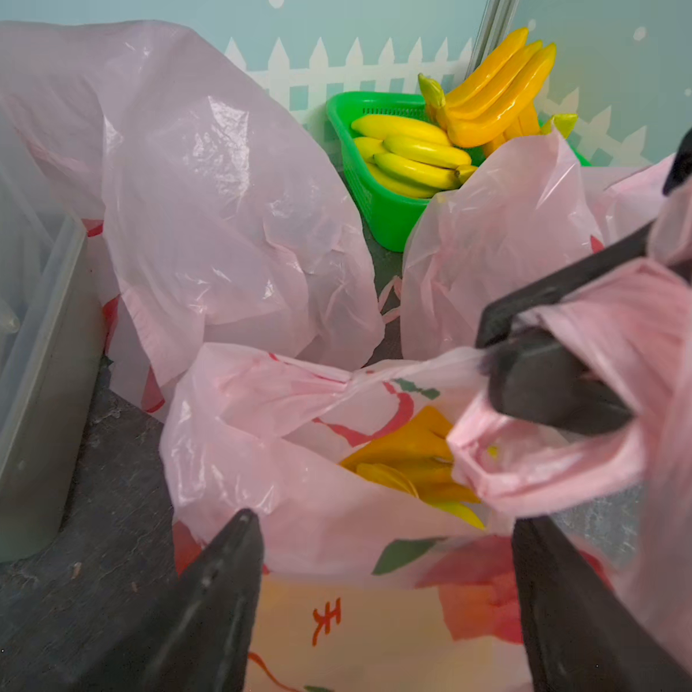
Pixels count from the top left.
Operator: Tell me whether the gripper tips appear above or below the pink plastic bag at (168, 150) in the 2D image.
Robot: below
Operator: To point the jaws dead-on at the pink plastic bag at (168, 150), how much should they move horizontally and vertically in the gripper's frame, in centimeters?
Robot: left by 12.4 cm, up by 7.7 cm
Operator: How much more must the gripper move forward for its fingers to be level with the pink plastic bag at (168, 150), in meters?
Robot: 0.178 m
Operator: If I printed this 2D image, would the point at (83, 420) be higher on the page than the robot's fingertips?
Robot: yes
